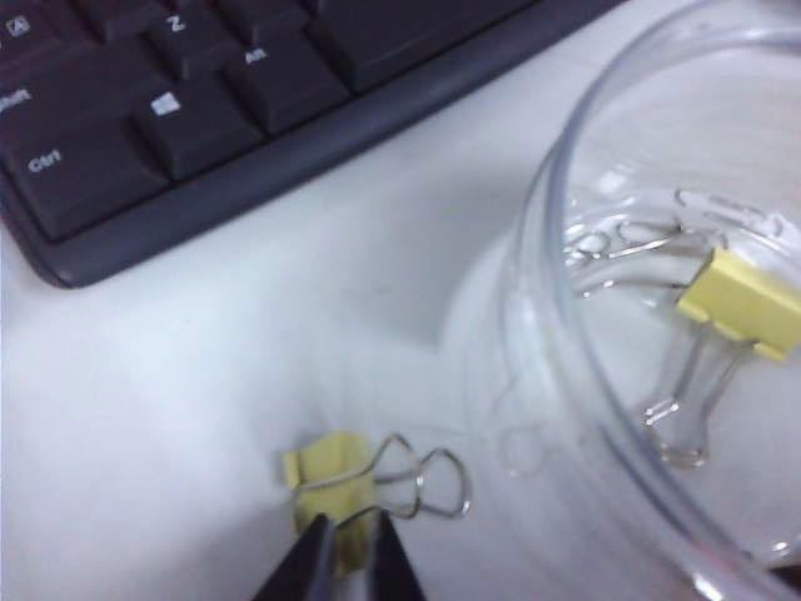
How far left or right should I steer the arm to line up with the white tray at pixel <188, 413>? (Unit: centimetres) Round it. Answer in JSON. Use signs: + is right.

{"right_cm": -4}

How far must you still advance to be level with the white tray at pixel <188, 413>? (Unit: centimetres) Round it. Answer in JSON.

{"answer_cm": 3}

